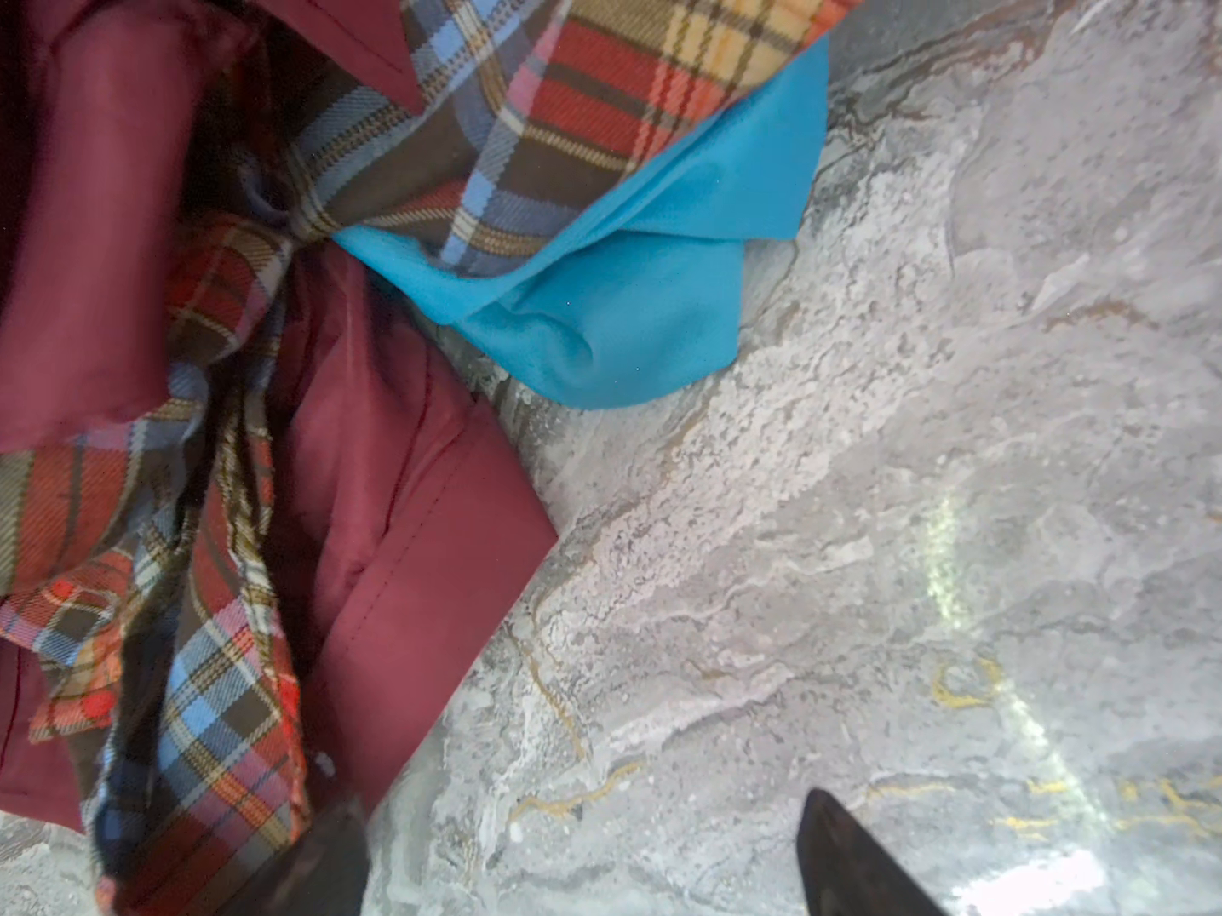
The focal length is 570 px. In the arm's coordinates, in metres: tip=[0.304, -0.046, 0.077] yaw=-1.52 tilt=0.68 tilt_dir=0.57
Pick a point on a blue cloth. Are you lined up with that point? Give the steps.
Blue cloth: at (609, 324)
Spot straight below the gripper: (659, 722)
Error right in the picture ≈ -0.004 m
Error up in the picture ≈ 0.093 m
Picture right, in the arm's axes = (cos(yaw), sin(yaw)) = (cos(-1.52), sin(-1.52)) = (0.051, -0.999)
Picture up, in the arm's axes = (-sin(yaw), cos(yaw)) = (0.999, 0.051)
Move = error right × picture right + error up × picture up = -0.004 × (0.051, -0.999) + 0.093 × (0.999, 0.051) = (0.093, 0.009) m
New position = tip + move = (0.304, -0.046) + (0.093, 0.009) = (0.397, -0.037) m
Length of the move = √(0.093² + 0.009²) = 0.093 m
Lined up (within 0.02 m)? 0.093 ≥ 0.02, so no
